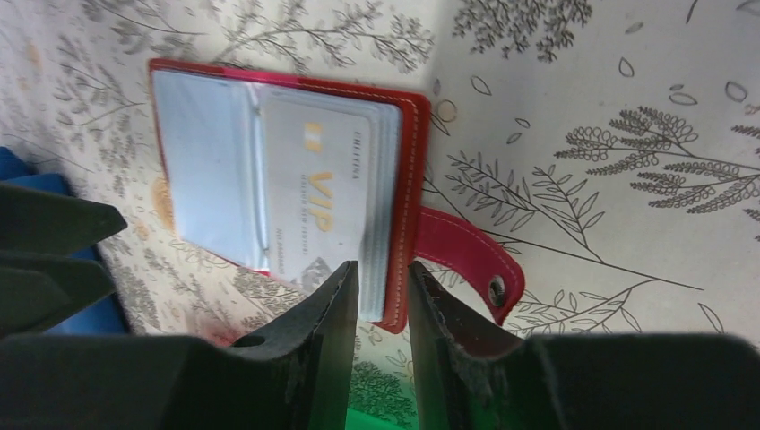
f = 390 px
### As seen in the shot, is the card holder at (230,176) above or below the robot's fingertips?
Above.

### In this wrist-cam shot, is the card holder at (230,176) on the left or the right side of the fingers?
Left.

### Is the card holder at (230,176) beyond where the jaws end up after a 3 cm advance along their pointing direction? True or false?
True.

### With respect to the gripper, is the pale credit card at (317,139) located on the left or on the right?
Left.

